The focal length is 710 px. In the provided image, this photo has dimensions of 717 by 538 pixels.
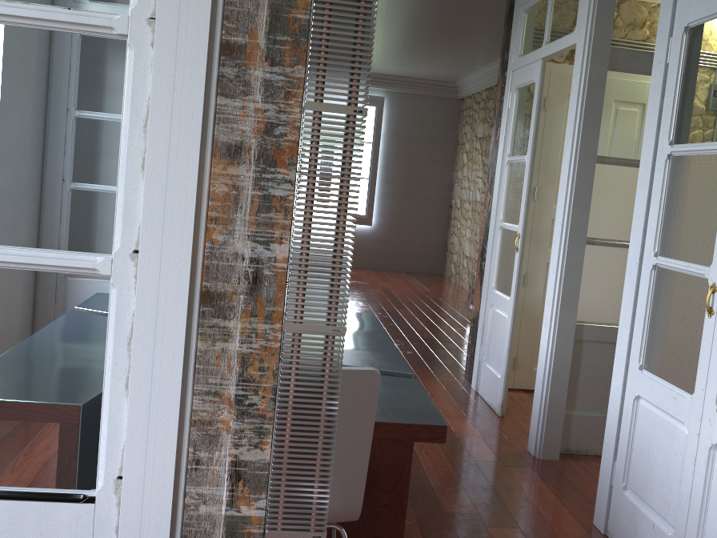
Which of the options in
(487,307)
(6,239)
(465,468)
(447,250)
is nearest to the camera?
(6,239)

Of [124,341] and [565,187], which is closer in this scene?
[124,341]

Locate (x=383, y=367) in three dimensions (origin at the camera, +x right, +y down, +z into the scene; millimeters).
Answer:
(97, 378, 2738)

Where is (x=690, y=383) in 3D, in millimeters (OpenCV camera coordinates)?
(1163, 399, 2501)

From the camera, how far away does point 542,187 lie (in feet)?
16.0

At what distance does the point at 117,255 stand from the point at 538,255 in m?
4.02

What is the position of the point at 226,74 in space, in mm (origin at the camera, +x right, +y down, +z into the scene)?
(-235, -346, 1244)

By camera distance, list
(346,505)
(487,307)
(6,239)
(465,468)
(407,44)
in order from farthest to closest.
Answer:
(407,44)
(487,307)
(465,468)
(346,505)
(6,239)

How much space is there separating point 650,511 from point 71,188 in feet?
7.86

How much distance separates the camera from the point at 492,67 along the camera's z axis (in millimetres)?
8980

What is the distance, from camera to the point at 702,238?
2.48 metres

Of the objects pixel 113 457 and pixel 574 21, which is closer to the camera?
pixel 113 457

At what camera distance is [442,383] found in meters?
5.03

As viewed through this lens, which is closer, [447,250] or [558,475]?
[558,475]

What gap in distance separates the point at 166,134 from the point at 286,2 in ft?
1.04

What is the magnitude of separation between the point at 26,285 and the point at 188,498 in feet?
1.62

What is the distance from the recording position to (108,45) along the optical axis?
4.11ft

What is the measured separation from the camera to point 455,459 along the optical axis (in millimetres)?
3653

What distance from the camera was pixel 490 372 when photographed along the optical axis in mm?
4639

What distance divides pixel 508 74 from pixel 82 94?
3891 millimetres

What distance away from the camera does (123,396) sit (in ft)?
4.34

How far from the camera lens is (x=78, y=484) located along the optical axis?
1.35 m

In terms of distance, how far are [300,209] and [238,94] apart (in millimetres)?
232
